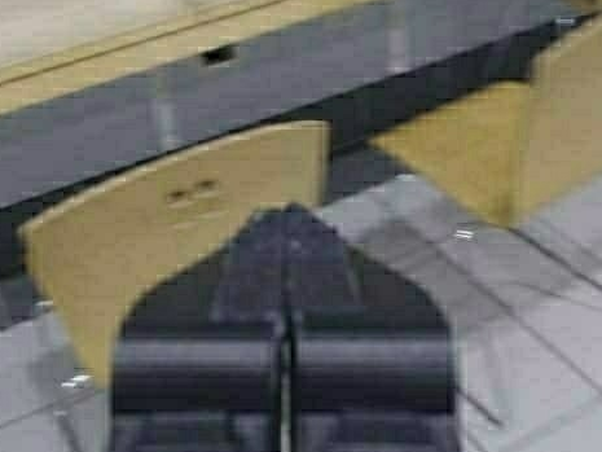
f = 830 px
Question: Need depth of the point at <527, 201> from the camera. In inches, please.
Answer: 52.7 in

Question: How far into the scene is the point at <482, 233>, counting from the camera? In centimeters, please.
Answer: 199.4 cm

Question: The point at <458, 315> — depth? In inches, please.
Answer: 70.2 in

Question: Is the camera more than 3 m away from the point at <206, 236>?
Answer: No

